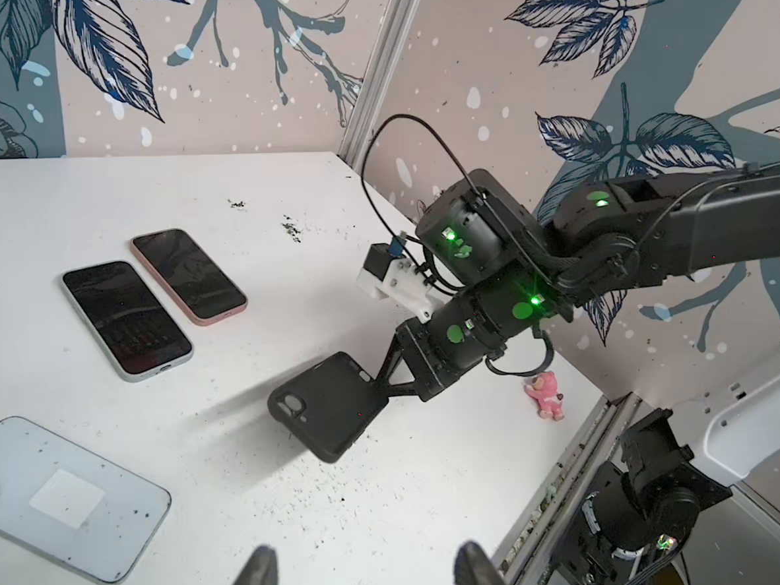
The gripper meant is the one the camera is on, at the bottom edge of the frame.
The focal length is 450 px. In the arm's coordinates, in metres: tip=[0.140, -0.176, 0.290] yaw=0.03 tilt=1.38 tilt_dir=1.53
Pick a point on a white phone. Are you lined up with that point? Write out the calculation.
White phone: at (26, 482)
Going straight down, the gripper lands: below the picture
Gap right in the picture ≈ -0.157 m
Gap up in the picture ≈ 0.145 m
Picture right, in the arm's axes = (cos(yaw), sin(yaw)) = (cos(0.03), sin(0.03)) = (1.000, 0.030)
Picture up, in the arm's axes = (-sin(yaw), cos(yaw)) = (-0.030, 1.000)
Move = gap right · picture right + gap up · picture up = -0.157 · (1.000, 0.030) + 0.145 · (-0.030, 1.000) = (-0.161, 0.140) m
Target = tip + move = (0.140, -0.176) + (-0.161, 0.140) = (-0.021, -0.036) m
Length of the move = √((-0.161)² + 0.140²) = 0.213 m
Lined up (within 0.02 m)? 0.213 ≥ 0.02, so no
